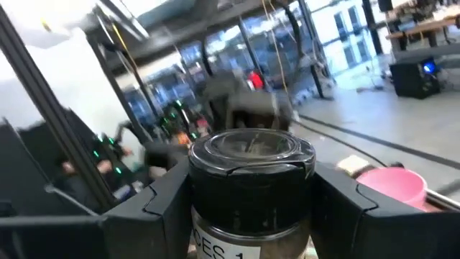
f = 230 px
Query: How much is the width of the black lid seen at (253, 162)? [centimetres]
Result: 3.9 centimetres
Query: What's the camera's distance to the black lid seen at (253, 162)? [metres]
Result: 0.070 metres
